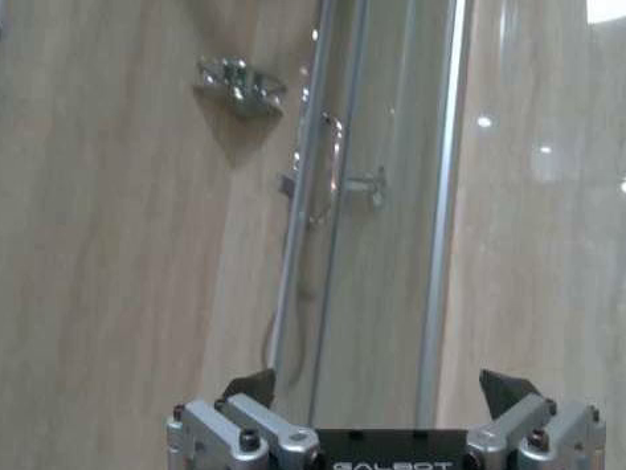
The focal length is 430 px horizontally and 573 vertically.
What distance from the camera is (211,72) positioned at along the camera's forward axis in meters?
1.500

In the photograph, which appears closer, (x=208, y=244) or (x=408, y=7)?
(x=408, y=7)

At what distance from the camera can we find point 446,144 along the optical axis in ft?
3.215

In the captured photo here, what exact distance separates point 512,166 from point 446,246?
0.196 m

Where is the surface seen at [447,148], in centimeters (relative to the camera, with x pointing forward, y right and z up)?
(97.4, 31.5, 15.1)

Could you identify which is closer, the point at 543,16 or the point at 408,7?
the point at 543,16

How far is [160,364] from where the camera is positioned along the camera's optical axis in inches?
55.43

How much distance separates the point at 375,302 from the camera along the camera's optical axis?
1098mm

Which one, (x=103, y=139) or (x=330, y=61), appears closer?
(x=330, y=61)

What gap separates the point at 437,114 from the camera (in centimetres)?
107.4

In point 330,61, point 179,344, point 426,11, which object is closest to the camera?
point 330,61

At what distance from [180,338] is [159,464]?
29.5cm

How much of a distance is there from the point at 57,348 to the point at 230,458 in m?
1.270

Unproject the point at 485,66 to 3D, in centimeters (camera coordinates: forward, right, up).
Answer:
(99.4, 41.2, 30.2)

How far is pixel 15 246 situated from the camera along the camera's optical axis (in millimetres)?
1140

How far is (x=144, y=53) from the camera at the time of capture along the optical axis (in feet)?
4.505

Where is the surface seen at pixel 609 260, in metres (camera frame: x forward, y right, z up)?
(0.758, 0.559, -0.035)

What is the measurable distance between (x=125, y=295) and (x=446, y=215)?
947 mm

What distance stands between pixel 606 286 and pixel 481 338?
251 mm

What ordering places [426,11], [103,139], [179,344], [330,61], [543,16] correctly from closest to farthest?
[330,61] < [543,16] < [426,11] < [103,139] < [179,344]

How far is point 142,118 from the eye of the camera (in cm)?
136.7

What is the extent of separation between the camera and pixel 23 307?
115.3 cm

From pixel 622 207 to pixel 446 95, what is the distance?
408 mm
